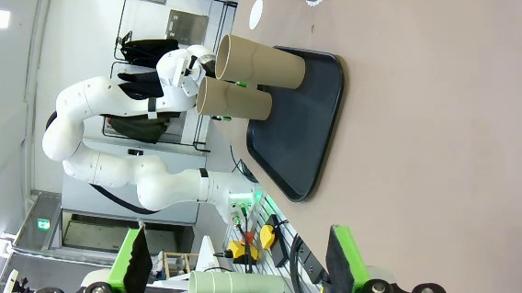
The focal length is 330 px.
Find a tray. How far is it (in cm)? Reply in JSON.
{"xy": [288, 144], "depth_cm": 65.1}
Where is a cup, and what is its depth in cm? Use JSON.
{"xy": [244, 60], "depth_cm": 56.7}
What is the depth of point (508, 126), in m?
0.23
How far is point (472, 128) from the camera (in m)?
0.27
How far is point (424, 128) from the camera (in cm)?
33.7
